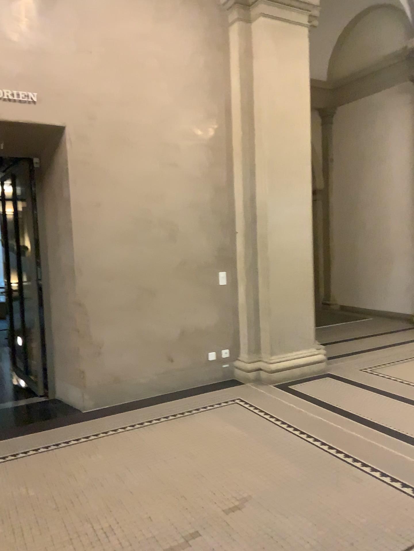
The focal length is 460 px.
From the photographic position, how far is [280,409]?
4188 millimetres

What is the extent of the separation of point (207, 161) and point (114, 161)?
40.3 inches

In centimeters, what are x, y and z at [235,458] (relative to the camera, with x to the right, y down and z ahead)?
(21, 135, 328)

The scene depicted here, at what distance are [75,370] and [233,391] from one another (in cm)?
159

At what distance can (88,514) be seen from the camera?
2.68m

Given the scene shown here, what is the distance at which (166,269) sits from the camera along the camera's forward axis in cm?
480

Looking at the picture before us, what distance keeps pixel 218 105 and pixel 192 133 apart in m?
0.45

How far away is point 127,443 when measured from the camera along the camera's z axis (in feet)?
11.8

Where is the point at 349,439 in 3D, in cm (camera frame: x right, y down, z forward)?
(111, 131, 354)

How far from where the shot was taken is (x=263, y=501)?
2.74 m

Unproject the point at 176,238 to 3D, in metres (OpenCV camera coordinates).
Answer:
(-0.31, -0.32, 4.84)

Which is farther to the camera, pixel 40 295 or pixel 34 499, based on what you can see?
pixel 40 295

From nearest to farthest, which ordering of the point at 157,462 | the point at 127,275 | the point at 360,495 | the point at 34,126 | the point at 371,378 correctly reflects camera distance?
1. the point at 360,495
2. the point at 157,462
3. the point at 34,126
4. the point at 127,275
5. the point at 371,378

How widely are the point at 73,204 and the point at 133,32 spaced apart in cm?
181

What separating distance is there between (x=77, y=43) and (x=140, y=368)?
10.5 ft

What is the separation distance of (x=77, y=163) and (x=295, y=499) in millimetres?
3326

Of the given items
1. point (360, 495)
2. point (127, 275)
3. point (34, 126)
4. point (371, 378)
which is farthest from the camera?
point (371, 378)

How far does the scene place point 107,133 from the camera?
4430 mm

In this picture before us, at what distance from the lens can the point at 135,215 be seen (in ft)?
15.1

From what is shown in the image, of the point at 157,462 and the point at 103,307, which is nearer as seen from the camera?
the point at 157,462

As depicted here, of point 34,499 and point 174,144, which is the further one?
point 174,144

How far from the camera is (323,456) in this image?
3.26 metres

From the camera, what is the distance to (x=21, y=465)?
3.31 m
